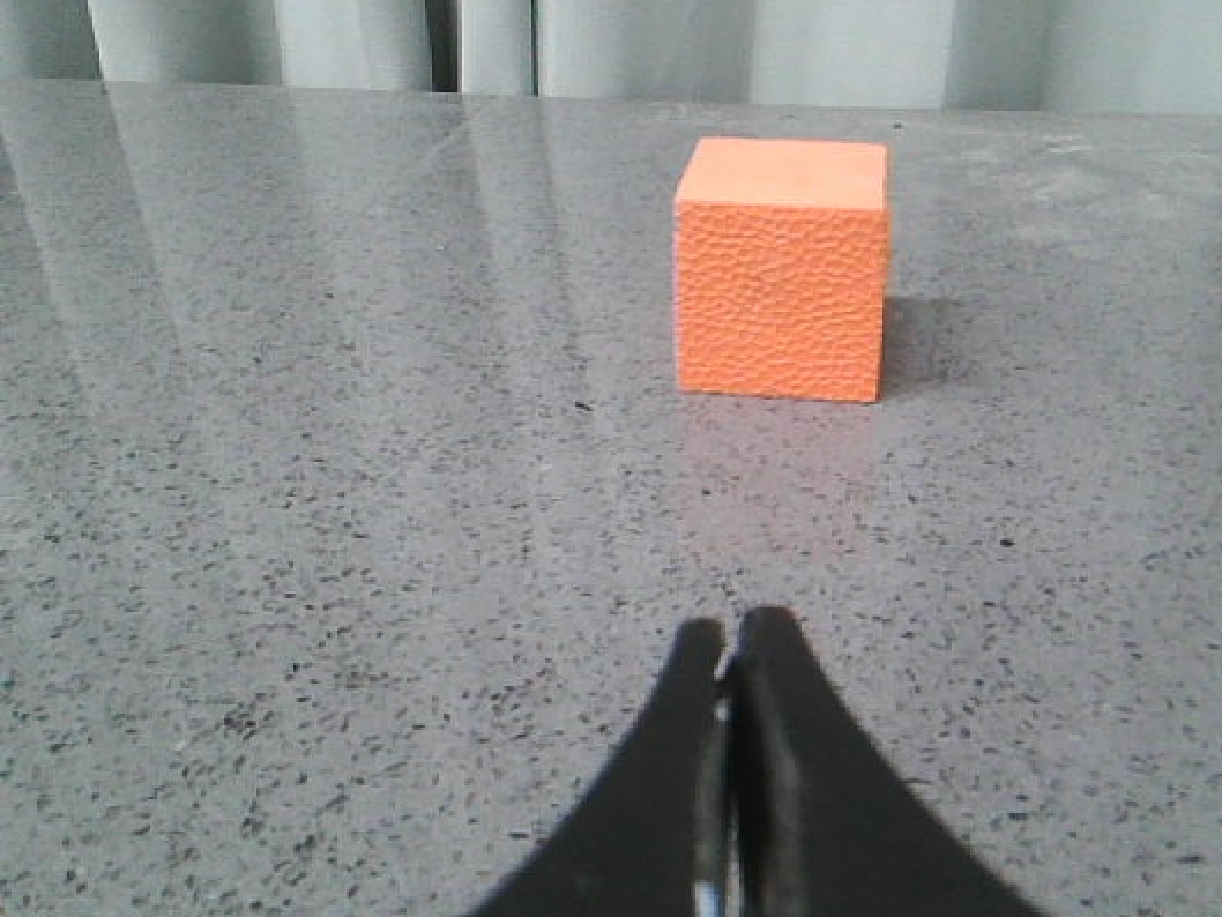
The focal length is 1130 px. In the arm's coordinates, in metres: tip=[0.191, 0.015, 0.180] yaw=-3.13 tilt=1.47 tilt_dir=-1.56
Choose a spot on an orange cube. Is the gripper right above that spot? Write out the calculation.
Orange cube: pixel (781, 220)
Where the gripper would land: below the picture
Error right in the picture ≈ 0.010 m
Error up in the picture ≈ 0.206 m
Picture right, in the arm's axes = (cos(yaw), sin(yaw)) = (cos(-3.13), sin(-3.13)) = (-1.000, -0.012)
Picture up, in the arm's axes = (-sin(yaw), cos(yaw)) = (0.012, -1.000)
Move = error right × picture right + error up × picture up = 0.010 × (-1.000, -0.012) + 0.206 × (0.012, -1.000) = (-0.008, -0.206) m
New position = tip + move = (0.191, 0.015) + (-0.008, -0.206) = (0.183, -0.191) m
Length of the move = √((-0.008)² + (-0.206)²) = 0.206 m
Lined up (within 0.02 m)? 0.206 ≥ 0.02, so no
